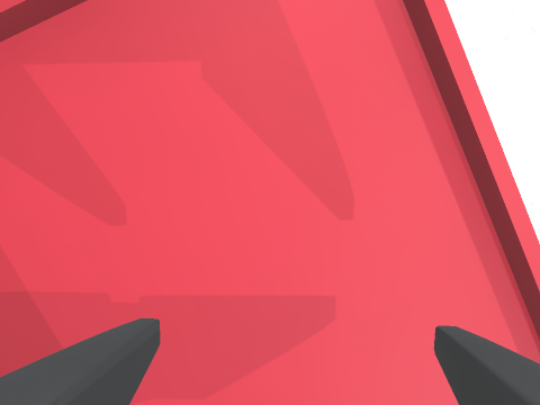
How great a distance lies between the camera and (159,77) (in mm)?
173

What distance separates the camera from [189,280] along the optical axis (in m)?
0.18

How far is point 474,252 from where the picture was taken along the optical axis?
178 millimetres

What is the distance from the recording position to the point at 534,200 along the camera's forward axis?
6.98 inches

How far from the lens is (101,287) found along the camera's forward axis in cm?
18.4

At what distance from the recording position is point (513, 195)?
15.7 cm

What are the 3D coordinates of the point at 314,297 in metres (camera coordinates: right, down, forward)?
(0.020, 0.043, 0.182)

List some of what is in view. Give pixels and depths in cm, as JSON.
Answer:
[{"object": "tray", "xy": [225, 199], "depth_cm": 17.8}]

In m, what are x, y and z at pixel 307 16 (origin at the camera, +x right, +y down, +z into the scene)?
(0.016, -0.078, 0.169)

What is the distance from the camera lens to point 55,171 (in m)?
0.18

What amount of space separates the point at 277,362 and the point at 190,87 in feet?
0.42

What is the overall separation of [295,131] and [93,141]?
87 mm

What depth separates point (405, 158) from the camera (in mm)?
174

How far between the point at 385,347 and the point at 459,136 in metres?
0.10
